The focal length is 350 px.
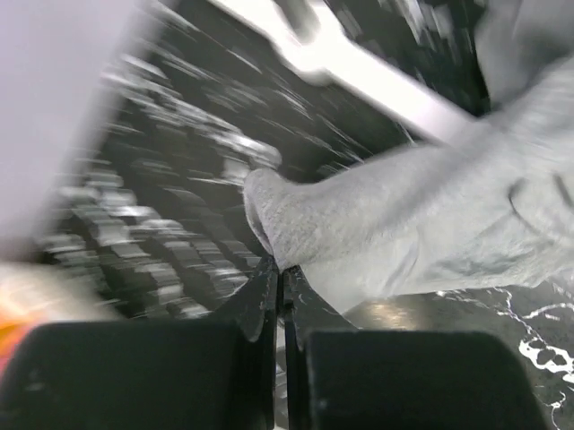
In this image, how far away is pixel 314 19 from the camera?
0.331 metres

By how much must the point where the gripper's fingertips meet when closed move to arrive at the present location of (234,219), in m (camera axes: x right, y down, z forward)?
(-0.059, -0.019, 0.245)

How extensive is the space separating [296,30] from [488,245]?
0.866 ft

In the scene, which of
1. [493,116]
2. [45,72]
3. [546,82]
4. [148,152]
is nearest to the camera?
[546,82]

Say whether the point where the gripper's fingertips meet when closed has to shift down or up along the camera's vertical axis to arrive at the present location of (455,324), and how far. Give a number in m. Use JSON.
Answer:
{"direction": "down", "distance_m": 0.081}

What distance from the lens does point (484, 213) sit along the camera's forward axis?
29.2cm

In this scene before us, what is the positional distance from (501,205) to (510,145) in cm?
4.9

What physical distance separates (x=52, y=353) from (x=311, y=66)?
335mm

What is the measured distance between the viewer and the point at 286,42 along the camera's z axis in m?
0.339

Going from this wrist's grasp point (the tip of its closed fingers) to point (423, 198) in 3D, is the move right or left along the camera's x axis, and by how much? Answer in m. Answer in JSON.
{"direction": "right", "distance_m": 0.111}

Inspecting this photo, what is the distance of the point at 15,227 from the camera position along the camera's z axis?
0.421m

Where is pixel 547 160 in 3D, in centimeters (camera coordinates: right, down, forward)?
(20.0, -4.4, 26.7)

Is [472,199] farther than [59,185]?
No

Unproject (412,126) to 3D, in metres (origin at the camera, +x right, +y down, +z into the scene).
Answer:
(0.111, -0.082, 0.313)

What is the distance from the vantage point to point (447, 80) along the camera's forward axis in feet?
1.039

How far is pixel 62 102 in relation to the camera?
36.9 cm

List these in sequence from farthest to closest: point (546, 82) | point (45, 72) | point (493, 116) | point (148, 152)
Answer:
point (148, 152), point (45, 72), point (493, 116), point (546, 82)

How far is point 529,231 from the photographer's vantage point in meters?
0.290

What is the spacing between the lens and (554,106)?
260 millimetres

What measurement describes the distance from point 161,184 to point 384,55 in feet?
0.935

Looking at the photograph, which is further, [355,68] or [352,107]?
[352,107]

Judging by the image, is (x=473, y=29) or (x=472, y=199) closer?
(x=472, y=199)

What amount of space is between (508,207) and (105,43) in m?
0.423

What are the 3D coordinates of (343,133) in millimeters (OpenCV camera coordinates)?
(55, -85, 350)

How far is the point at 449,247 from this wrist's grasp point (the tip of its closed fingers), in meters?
0.210

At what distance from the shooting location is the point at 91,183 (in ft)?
1.495

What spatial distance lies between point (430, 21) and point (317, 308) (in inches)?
13.02
